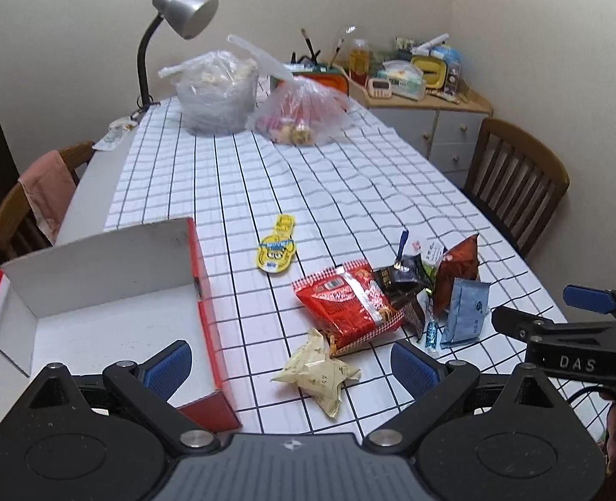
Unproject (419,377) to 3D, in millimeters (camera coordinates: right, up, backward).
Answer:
(40, -45, -104)

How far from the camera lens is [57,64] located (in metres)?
0.686

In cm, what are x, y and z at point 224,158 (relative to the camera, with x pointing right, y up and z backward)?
(-17.3, 19.5, -64.6)

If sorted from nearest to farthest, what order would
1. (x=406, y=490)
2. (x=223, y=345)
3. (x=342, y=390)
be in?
(x=406, y=490) < (x=342, y=390) < (x=223, y=345)

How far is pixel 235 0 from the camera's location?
2.611ft

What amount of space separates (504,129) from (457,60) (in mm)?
351

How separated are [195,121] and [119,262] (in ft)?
1.668

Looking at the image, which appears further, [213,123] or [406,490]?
[213,123]

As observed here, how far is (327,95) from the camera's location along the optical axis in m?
0.637

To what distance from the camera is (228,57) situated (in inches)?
26.41

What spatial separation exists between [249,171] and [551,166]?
94.2 cm

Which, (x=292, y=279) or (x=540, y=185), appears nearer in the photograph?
(x=292, y=279)

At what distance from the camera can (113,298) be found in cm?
36.5

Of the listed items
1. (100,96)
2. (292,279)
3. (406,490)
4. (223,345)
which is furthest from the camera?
(100,96)

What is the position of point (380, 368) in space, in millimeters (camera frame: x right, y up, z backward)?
(80, -127, -330)

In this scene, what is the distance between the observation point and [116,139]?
736mm

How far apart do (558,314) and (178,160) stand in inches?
30.68

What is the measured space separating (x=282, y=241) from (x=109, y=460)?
41.4 centimetres

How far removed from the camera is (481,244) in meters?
0.485

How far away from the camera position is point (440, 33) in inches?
41.85

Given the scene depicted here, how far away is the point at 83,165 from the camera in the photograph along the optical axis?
773mm

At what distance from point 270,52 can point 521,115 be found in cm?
91.9

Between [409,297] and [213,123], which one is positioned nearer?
[409,297]
